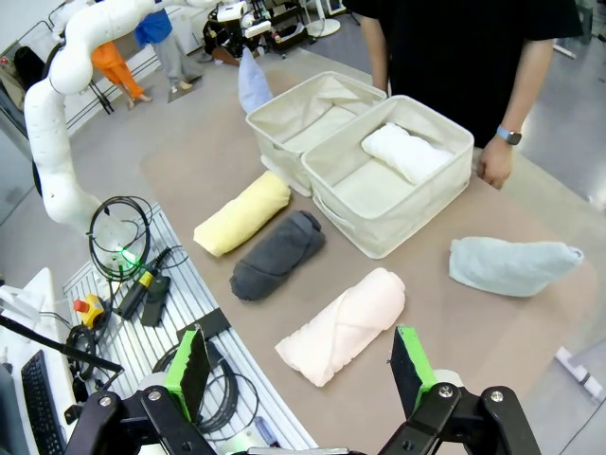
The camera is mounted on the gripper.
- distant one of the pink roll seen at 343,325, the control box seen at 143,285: control box
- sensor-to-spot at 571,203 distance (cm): 150
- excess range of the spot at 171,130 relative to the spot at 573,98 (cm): 90
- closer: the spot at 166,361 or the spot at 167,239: spot at 166,361
